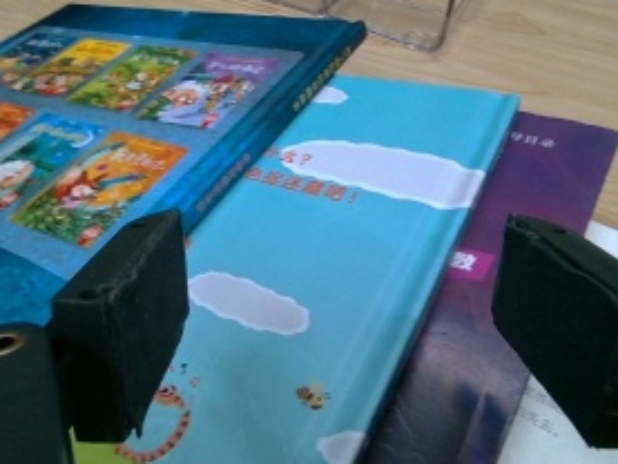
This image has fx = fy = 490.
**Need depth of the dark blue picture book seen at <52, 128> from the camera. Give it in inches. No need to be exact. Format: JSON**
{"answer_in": 8}

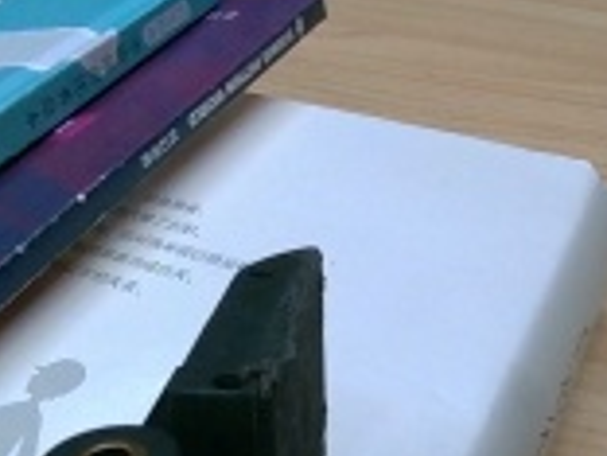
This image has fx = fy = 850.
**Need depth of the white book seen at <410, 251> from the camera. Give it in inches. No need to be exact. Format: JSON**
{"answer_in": 6}

